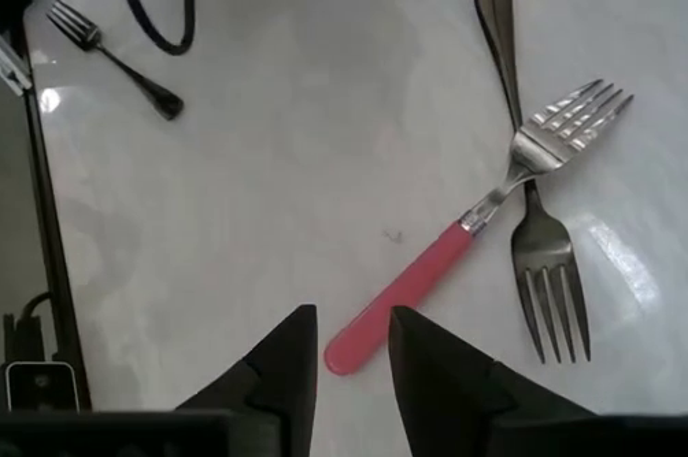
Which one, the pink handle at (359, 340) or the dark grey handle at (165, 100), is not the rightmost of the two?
The dark grey handle.

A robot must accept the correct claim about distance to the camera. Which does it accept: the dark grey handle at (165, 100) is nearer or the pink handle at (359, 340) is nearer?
The pink handle is nearer.

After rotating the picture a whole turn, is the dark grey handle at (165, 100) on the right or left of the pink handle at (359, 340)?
Left.

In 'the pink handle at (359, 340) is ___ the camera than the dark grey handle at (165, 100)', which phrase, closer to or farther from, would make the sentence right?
Closer to.

